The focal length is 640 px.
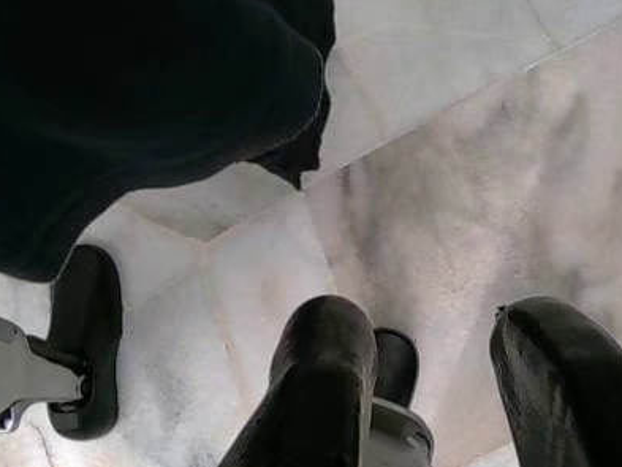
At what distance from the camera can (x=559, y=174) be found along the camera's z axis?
619 mm

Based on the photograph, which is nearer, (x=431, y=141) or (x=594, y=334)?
(x=594, y=334)

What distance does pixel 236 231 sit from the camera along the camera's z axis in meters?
0.651

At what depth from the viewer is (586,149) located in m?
0.618

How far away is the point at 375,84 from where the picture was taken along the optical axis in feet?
2.125

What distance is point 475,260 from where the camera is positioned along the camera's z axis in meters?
0.622

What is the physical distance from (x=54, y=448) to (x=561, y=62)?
2.112 feet

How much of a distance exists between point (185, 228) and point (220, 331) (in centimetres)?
11.0

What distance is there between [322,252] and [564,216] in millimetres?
239

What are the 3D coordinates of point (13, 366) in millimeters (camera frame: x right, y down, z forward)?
(-219, 98, 477)

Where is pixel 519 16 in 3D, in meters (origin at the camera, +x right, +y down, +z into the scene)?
(0.207, -0.214, 0.637)

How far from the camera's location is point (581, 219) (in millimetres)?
613

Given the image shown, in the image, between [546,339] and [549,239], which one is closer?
[546,339]

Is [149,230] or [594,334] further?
[149,230]

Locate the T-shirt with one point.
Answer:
[68,56]

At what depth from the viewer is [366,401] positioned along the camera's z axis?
3.16 inches

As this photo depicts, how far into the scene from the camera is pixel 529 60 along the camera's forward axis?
63.2 centimetres
